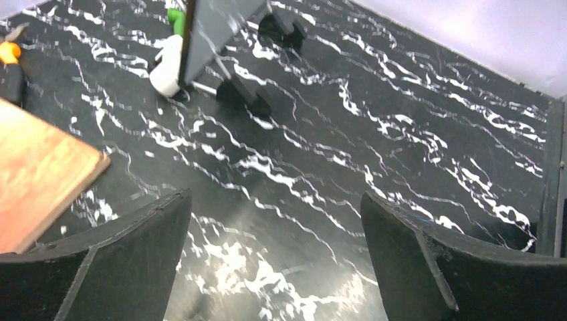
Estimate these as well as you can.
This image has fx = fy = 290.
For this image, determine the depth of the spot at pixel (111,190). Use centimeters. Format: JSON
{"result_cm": 28.2}

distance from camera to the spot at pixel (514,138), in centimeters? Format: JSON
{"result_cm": 41.3}

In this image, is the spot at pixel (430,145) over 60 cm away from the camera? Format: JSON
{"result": false}

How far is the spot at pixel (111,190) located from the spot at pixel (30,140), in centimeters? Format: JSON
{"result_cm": 9.5}

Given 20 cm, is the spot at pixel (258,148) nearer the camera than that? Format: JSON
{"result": false}

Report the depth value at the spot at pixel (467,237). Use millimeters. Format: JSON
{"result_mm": 87}

